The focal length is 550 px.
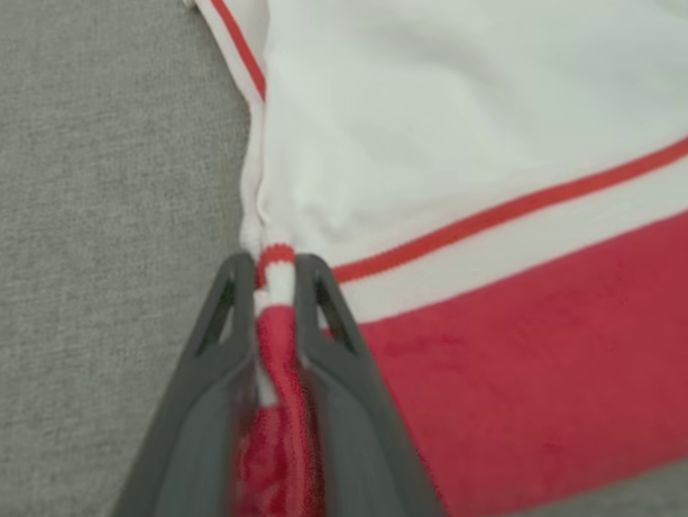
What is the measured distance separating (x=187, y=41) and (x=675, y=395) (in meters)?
0.151

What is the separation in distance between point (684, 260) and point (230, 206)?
0.300 ft

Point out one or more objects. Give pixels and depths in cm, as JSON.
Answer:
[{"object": "garment", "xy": [638, 306], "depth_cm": 10.3}]

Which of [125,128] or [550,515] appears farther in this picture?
[125,128]

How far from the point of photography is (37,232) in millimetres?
123

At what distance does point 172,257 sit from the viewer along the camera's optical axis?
118mm

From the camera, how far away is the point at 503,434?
94 millimetres

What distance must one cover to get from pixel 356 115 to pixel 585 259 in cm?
5.7

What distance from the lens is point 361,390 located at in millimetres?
74

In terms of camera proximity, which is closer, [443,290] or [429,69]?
[443,290]

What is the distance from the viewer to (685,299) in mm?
104

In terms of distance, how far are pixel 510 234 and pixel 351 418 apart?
0.056 m

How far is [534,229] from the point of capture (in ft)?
0.360

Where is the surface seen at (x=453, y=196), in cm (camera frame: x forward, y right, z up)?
(11.5, 2.2, 1.3)

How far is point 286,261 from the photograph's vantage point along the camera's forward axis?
0.102 metres

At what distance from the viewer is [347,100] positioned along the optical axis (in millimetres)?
129

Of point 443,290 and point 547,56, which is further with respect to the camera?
point 547,56

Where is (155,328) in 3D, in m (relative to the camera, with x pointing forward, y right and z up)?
(0.109, -0.038, -0.014)
